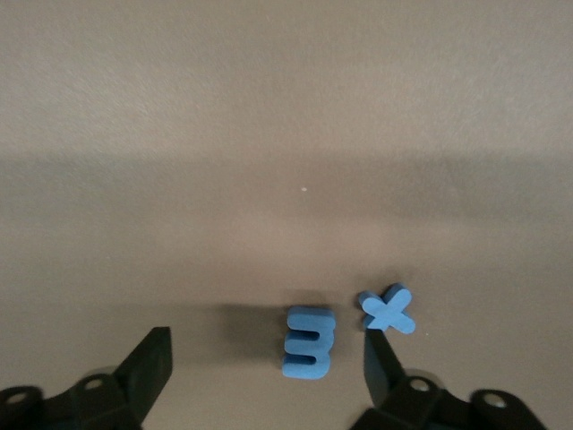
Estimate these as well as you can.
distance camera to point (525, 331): 17.9 cm.
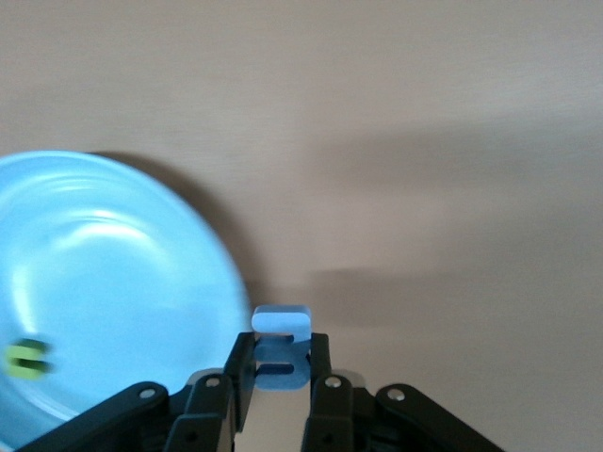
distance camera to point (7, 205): 21.2 cm.
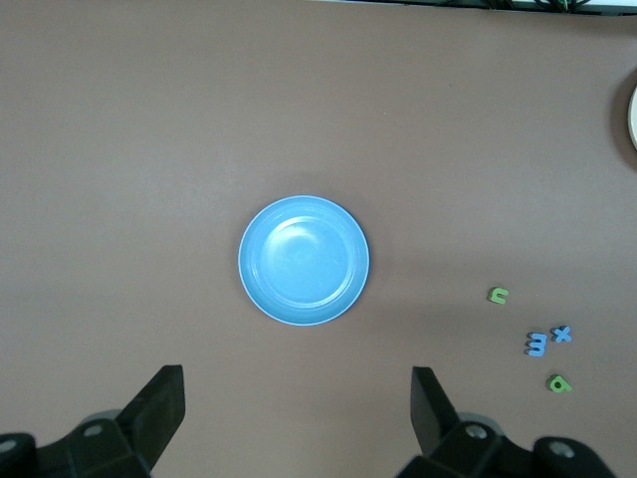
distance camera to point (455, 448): 9.8 cm.
